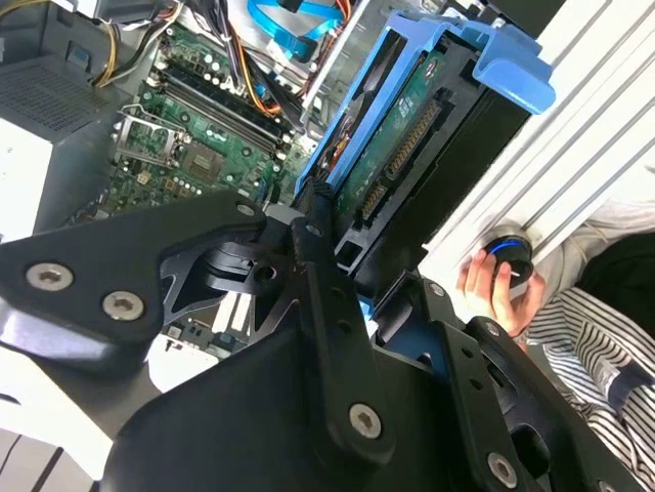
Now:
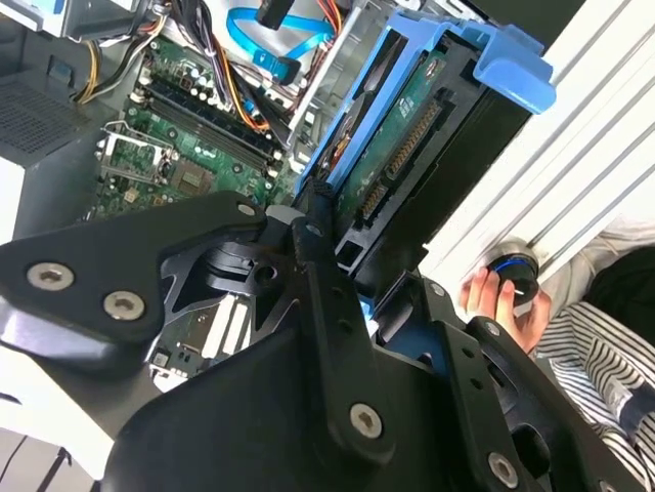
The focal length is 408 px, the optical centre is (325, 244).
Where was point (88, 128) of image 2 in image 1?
[106, 110]
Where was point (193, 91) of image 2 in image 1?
[207, 76]
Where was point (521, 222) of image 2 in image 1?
[516, 206]
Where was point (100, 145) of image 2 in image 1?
[117, 127]
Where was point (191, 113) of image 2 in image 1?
[204, 97]
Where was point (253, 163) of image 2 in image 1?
[262, 146]
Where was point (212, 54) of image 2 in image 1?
[228, 39]
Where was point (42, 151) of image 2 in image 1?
[67, 128]
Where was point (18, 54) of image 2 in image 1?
[39, 40]
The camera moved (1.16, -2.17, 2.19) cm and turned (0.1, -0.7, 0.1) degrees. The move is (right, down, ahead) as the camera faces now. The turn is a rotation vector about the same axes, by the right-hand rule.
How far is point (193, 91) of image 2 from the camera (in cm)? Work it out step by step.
Same point in image 1: (207, 76)
Lens distortion: small
Corrected for the turn = (207, 76) rotated by (-0.1, 0.7, -0.1) degrees = (212, 78)
Parallax in x = 212 − 193 = 19 px
Pixels from centre = 212 − 325 = -113 px
Depth = (focal length × move right − pixels from centre × move ahead) ÷ parallax = (408 × 1.16 − (-113) × 2.19) ÷ 19 = (473.28 − (-247.47)) ÷ 19 = 720.75 ÷ 19 = 37.9 cm
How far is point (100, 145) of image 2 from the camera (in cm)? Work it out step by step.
Same point in image 1: (117, 127)
Lens distortion: small
Corrected for the turn = (117, 127) rotated by (-0.1, 0.7, -0.1) degrees = (123, 129)
Parallax in x = 123 − 100 = 23 px
Pixels from centre = 123 − 325 = -202 px
Depth = (focal length × move right − pixels from centre × move ahead) ÷ parallax = (408 × 1.16 − (-202) × 2.19) ÷ 23 = (473.28 − (-442.38)) ÷ 23 = 915.66 ÷ 23 = 39.8 cm
